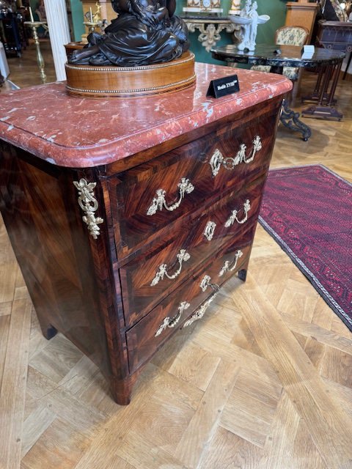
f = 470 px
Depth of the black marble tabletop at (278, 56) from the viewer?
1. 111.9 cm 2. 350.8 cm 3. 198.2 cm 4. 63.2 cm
2
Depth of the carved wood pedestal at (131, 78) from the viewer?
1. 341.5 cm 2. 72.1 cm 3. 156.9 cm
3
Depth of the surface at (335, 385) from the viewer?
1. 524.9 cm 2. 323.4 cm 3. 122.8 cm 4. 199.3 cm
4
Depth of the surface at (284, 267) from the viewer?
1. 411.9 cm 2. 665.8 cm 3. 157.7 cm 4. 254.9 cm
4
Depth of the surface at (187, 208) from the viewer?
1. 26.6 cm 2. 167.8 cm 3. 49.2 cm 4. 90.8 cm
2
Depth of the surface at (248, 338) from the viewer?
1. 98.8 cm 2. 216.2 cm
2
